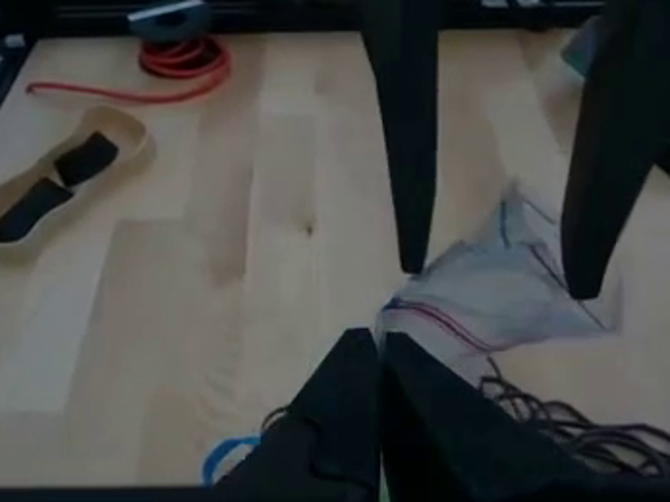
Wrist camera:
depth at pixel (448,141)	45.6 centimetres.
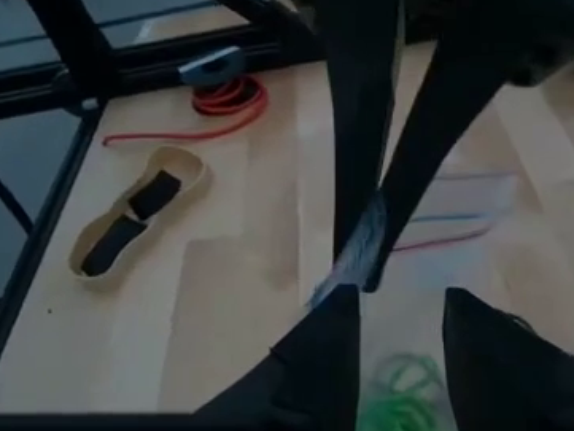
depth at pixel (557,237)	32.1 centimetres.
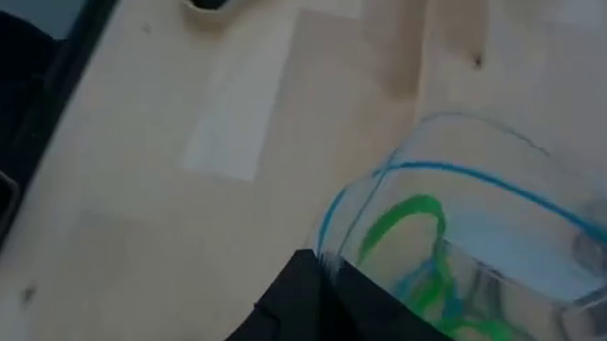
depth at pixel (146,246)	22.2 centimetres.
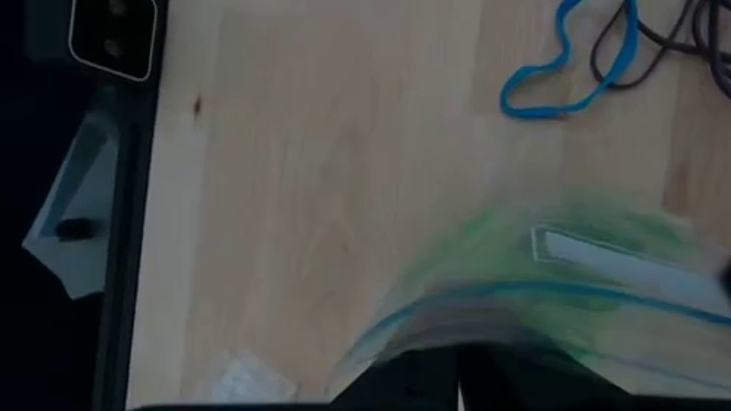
depth at pixel (604,369)	19.6 centimetres.
